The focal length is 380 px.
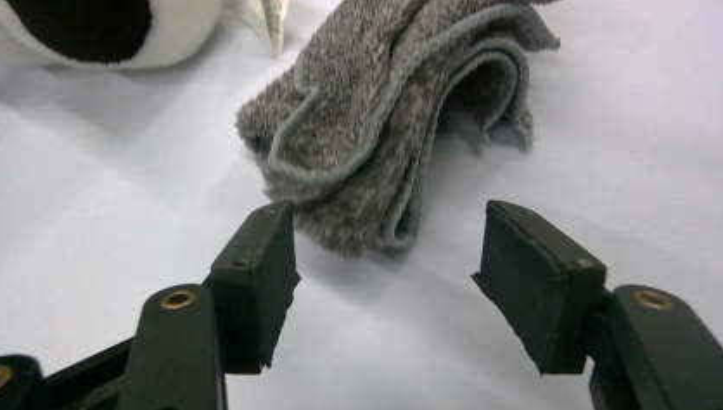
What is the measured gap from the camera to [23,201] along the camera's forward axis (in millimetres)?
232

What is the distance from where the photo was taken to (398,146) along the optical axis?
0.416 feet

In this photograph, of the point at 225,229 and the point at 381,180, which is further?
the point at 225,229

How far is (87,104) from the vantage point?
0.880 ft

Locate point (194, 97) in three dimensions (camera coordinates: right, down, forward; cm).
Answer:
(-10.7, -6.9, 24.0)

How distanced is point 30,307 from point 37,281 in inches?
0.55

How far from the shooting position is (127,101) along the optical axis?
257 millimetres

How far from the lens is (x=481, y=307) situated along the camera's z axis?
0.14 meters

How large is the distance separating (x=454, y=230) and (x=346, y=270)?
0.157 ft

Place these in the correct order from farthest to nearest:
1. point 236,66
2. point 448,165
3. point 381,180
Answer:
1. point 236,66
2. point 448,165
3. point 381,180

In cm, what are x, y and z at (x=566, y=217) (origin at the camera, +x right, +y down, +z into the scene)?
(8.2, 0.5, 15.0)

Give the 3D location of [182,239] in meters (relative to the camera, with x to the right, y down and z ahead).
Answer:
(-0.088, 0.017, 0.184)

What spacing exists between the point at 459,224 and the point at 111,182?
0.655 ft

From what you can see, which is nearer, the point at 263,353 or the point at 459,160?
the point at 263,353

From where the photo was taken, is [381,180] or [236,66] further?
[236,66]

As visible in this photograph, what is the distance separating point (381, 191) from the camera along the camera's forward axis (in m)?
0.13

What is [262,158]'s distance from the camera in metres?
0.20

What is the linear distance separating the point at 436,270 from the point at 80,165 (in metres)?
0.23

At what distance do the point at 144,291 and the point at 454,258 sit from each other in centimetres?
14.6

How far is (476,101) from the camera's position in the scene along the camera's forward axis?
0.593 ft

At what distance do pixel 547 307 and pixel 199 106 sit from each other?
22.7cm

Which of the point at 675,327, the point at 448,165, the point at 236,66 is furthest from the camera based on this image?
the point at 236,66

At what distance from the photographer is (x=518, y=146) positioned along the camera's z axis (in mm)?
169
